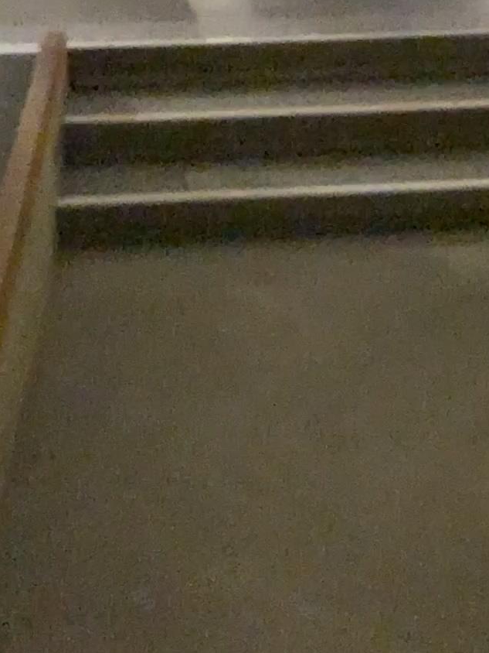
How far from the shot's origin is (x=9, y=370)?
2750 millimetres

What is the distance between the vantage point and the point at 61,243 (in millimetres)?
3528

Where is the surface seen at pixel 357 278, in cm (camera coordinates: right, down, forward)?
(31, -13, 338)

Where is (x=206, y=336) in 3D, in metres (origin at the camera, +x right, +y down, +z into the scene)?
(-0.09, 0.02, 3.11)

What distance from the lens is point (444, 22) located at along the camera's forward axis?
4181mm

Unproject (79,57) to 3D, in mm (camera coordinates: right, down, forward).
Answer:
(-524, -853, 3968)

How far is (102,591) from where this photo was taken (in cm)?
230

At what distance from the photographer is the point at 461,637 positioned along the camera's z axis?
2141 millimetres

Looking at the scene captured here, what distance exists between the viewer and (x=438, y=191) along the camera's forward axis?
3.58 metres

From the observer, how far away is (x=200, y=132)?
12.6ft

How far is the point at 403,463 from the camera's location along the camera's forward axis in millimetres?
2604

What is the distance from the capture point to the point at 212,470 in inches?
103
